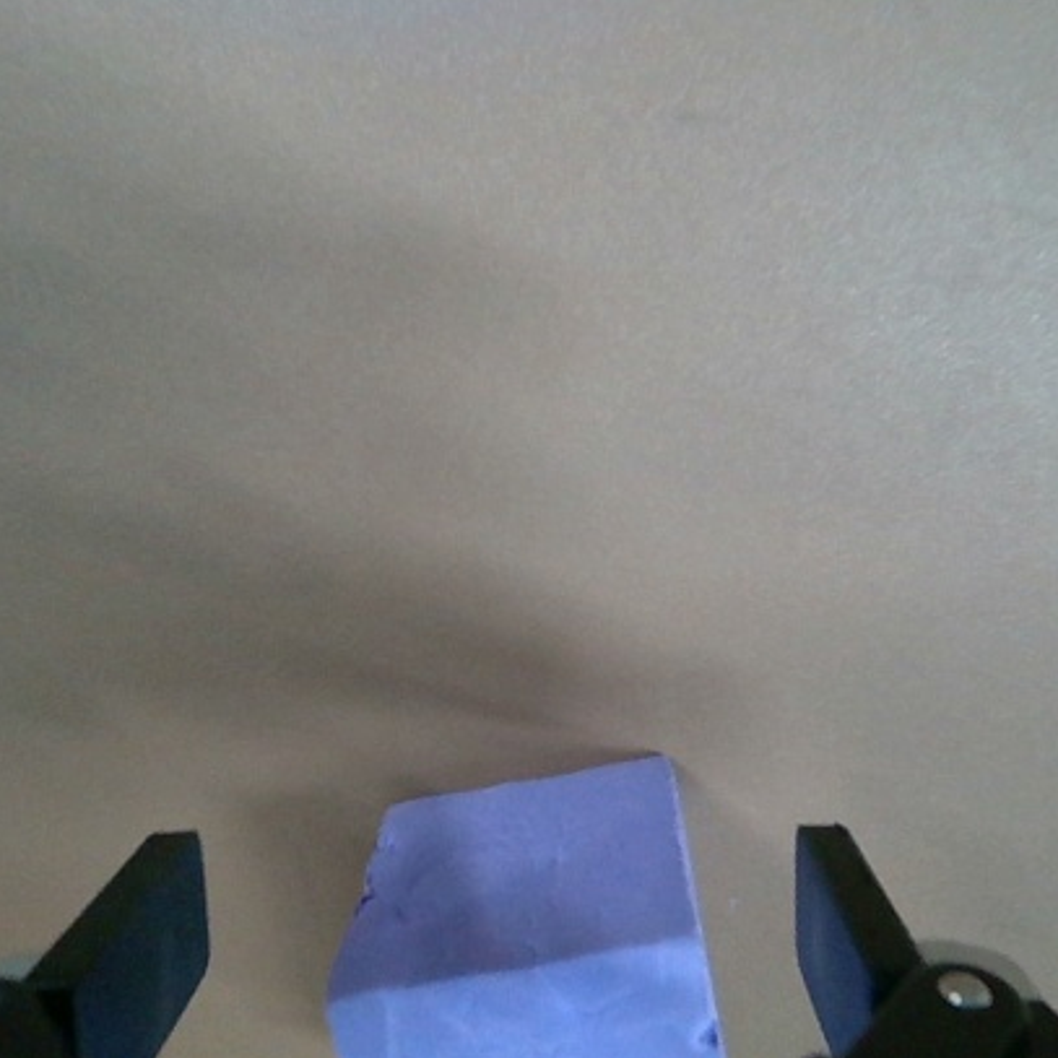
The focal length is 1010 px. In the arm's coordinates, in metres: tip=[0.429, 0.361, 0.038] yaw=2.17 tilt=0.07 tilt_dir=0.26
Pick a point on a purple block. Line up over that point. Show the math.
Purple block: pixel (523, 937)
Where the gripper would land: (517, 729)
Gap right in the image ≈ 0.004 m
Gap up in the image ≈ -0.010 m
Image right, in the arm's axes = (cos(yaw), sin(yaw)) = (cos(2.17), sin(2.17)) = (-0.564, 0.826)
Image up, in the arm's axes = (-sin(yaw), cos(yaw)) = (-0.826, -0.564)
Move = gap right * image right + gap up * image up = 0.004 * (-0.564, 0.826) + (-0.010) * (-0.826, -0.564) = (0.006, 0.009) m
Target = tip + move = (0.429, 0.361) + (0.006, 0.009) = (0.435, 0.370) m
Distance to move = sqrt(0.006^2 + 0.009^2) = 0.011 m
Already lined up (within 0.02 m)? 0.011 < 0.02, so yes
